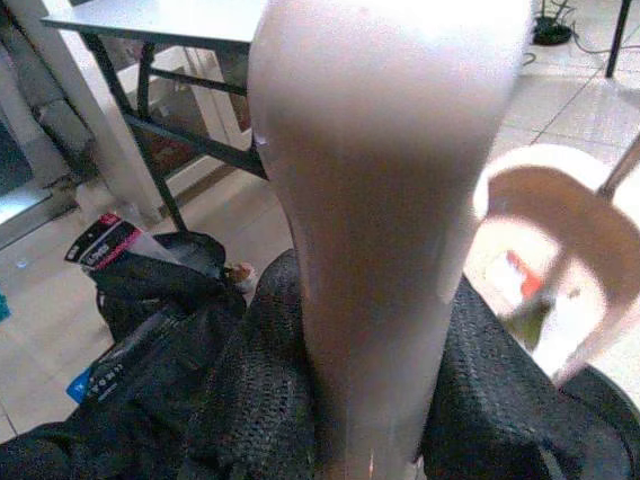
i need the depth for point (268, 304)
A) 63 centimeters
B) 7 centimeters
C) 14 centimeters
D) 29 centimeters
B
How far do you reckon point (335, 460) is from point (445, 411)? Round it.
2 centimeters
what is distance of point (366, 411) to the camera
A) 3 centimeters
B) 12 centimeters
C) 2 centimeters
D) 6 centimeters
D
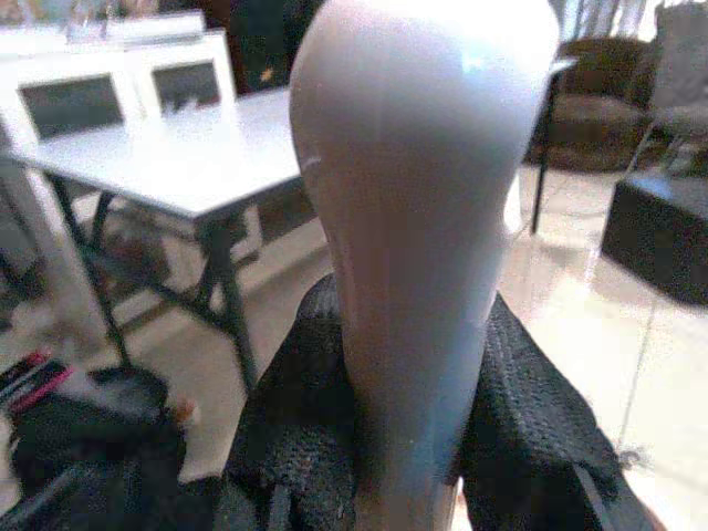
i need the depth for point (227, 198)
A) 56 centimeters
B) 130 centimeters
C) 86 centimeters
D) 197 centimeters
A
How far do you reckon point (445, 435) is from point (227, 198)?
A) 54 centimeters
B) 241 centimeters
C) 114 centimeters
A
what is distance of point (363, 387) to the camera
A) 3 centimeters
B) 11 centimeters
C) 6 centimeters
C
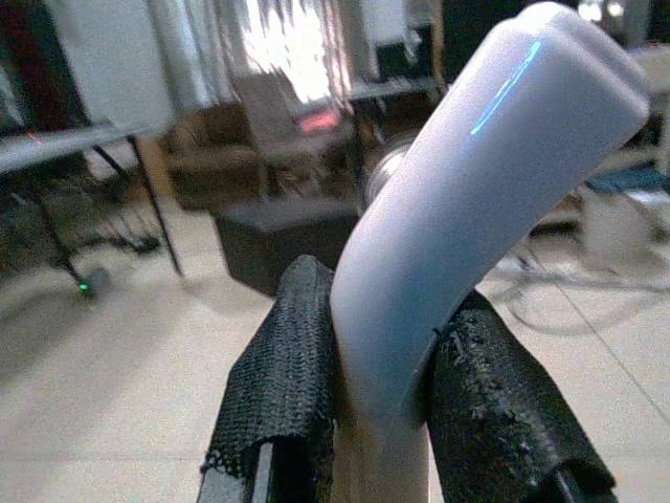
i need the depth for the dustpan handle seen at (471, 209)
A) 11 centimeters
B) 35 centimeters
C) 7 centimeters
D) 20 centimeters
C
How far do you reckon the dustpan handle seen at (471, 209) is from point (293, 269)?
A) 2 centimeters
B) 4 centimeters
B
what is distance of point (509, 111) to the camera
A) 6 centimeters
B) 2 centimeters
C) 1 centimeter
D) 3 centimeters
A
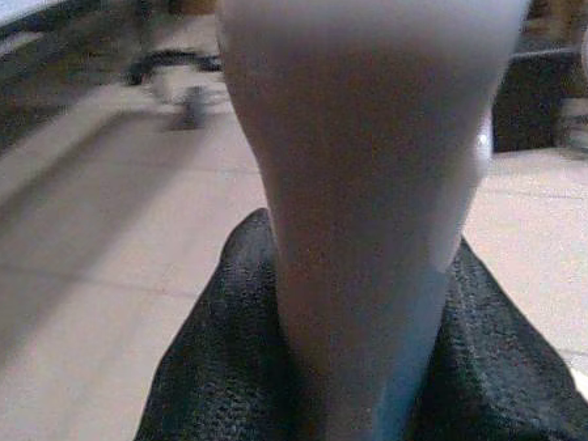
i need the depth for point (296, 331)
A) 3 centimeters
B) 6 centimeters
B
How far do you reckon point (400, 391) is from point (520, 12)?
A) 8 centimeters
B) 3 centimeters
C) 5 centimeters
D) 2 centimeters
C
what is distance of point (400, 391) to the camera
A) 3 centimeters
B) 6 centimeters
C) 14 centimeters
D) 1 centimeter
B
